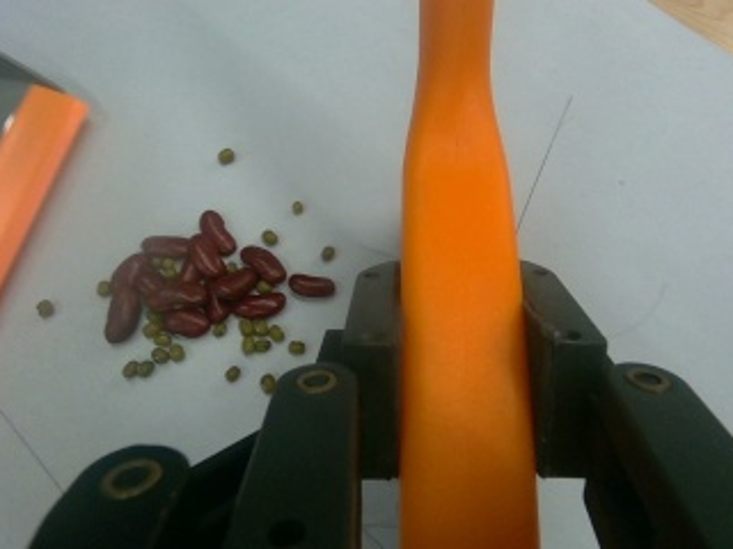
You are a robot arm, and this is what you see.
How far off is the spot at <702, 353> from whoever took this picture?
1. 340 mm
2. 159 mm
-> 2.
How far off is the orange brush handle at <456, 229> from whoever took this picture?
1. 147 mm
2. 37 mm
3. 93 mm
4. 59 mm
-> 3.
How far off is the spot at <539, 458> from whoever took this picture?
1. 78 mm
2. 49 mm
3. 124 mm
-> 1.
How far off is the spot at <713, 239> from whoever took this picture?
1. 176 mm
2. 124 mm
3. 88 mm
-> 1.
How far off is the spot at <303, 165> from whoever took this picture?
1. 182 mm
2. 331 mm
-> 1.
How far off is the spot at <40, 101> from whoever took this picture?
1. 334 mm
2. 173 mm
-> 2.
